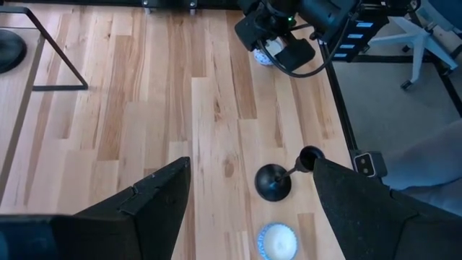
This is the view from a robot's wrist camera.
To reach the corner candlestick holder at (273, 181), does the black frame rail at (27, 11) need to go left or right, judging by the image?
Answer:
right
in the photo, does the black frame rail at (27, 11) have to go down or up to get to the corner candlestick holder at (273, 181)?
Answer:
down
